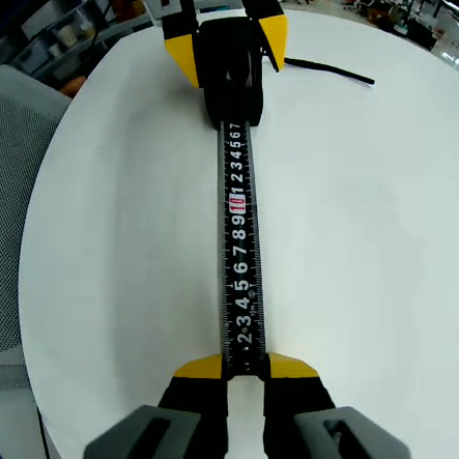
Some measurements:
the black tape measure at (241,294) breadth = 2.3 cm
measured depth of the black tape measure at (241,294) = 12.1 cm
